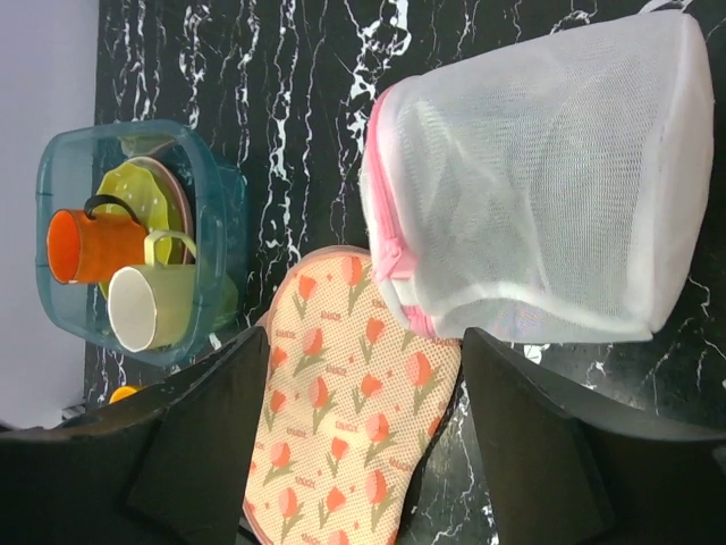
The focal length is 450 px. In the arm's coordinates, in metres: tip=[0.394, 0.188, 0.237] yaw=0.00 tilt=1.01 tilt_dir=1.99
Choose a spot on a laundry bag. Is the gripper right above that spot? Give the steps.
Laundry bag: pixel (535, 173)
Spot straight below the gripper: (494, 311)
Error right in the picture ~ 0.038 m
Error up in the picture ~ 0.066 m
Picture right, in the arm's axes = (cos(yaw), sin(yaw)) = (cos(0.00), sin(0.00)) = (1.000, 0.000)
Picture up, in the arm's axes = (-sin(yaw), cos(yaw)) = (0.000, 1.000)
Move = error right * picture right + error up * picture up = 0.038 * (1.000, 0.000) + 0.066 * (0.000, 1.000) = (0.038, 0.066) m
Target = tip + move = (0.394, 0.188) + (0.038, 0.066) = (0.432, 0.254) m
Length of the move = sqrt(0.038**2 + 0.066**2) = 0.076 m
Lined up (within 0.02 m)? 0.076 >= 0.02, so no
